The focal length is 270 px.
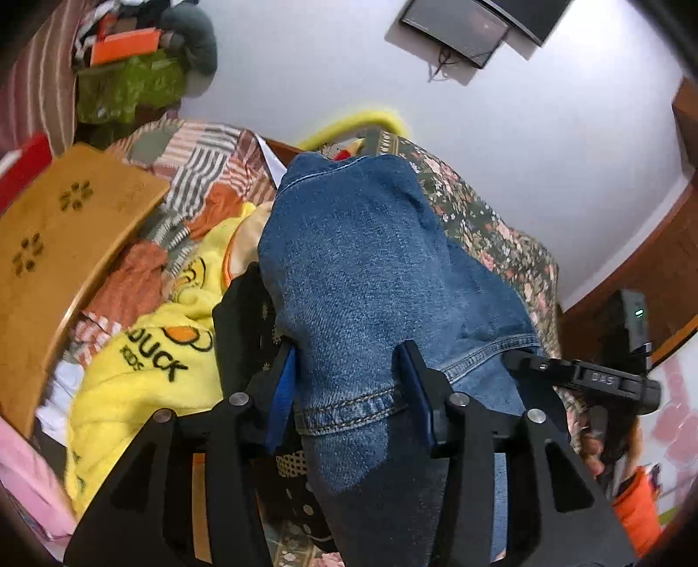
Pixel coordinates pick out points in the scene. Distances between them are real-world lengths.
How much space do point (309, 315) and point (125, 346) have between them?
178 mm

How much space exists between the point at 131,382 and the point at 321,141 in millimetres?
1238

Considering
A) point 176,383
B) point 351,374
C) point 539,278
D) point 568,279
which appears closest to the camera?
point 351,374

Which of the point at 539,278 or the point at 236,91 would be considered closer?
the point at 539,278

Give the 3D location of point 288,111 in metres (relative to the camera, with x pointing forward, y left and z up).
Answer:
(1.025, 0.278, 0.776)

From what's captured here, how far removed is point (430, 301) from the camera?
12.9 centimetres

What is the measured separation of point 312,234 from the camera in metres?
0.127

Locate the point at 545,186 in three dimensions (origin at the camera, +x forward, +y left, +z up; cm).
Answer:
(113.6, -109.6, 53.5)

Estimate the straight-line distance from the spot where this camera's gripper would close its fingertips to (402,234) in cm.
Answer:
6.6

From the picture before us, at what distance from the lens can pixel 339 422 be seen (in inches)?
3.71

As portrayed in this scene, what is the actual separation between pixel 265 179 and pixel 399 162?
20.97 inches

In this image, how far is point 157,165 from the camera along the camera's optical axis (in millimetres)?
451

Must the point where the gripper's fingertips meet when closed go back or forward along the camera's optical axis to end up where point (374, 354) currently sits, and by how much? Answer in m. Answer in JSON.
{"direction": "back", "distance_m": 0.025}

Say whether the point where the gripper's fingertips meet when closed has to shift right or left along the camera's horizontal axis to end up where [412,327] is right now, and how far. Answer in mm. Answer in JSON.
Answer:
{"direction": "right", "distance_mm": 29}

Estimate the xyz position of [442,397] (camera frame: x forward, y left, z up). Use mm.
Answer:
(79, -31, -38)

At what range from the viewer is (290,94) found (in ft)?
3.137

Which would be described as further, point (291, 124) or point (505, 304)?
point (291, 124)

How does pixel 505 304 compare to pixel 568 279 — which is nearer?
pixel 505 304

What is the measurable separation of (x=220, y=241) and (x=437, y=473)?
0.361 meters

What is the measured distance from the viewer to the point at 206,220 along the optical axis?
1.502 ft

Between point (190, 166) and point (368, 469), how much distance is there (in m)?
0.650

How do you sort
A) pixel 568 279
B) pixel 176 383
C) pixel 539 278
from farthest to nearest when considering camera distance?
pixel 568 279
pixel 539 278
pixel 176 383

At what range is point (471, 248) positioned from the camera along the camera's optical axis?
1.612ft

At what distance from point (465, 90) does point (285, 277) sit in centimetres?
123.9

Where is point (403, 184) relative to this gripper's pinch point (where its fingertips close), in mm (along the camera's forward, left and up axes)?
(21, -33, 93)

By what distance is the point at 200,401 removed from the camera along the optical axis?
0.174 meters

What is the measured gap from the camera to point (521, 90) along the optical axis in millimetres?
790
